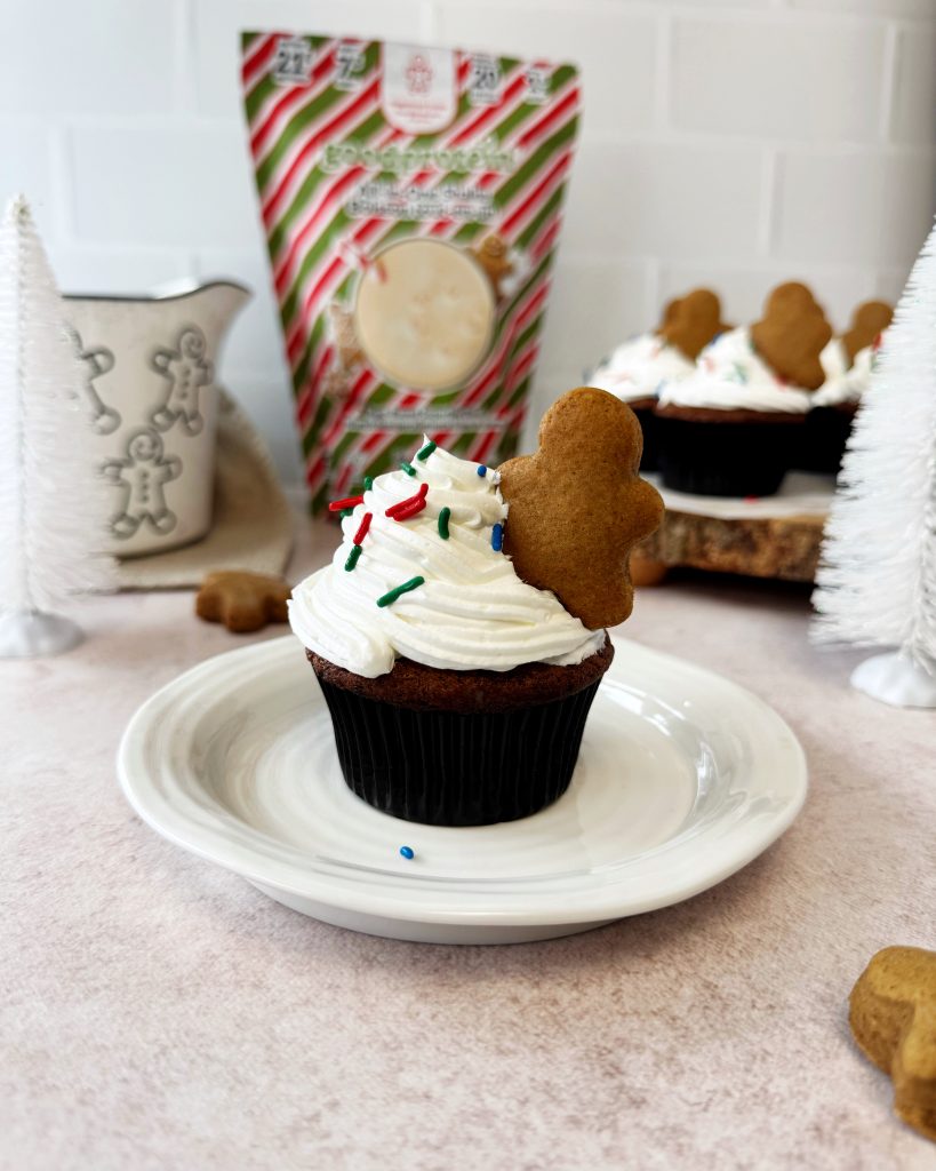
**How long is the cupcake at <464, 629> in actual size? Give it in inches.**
4.6 inches.

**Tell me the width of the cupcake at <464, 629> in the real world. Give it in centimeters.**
7.6 centimeters.

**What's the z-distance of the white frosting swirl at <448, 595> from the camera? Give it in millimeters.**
417 millimeters.

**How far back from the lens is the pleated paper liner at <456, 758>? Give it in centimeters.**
42.8 centimeters.

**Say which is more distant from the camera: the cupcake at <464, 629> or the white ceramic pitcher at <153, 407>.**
The white ceramic pitcher.

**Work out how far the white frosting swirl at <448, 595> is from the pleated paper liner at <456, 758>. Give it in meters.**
0.042 meters.

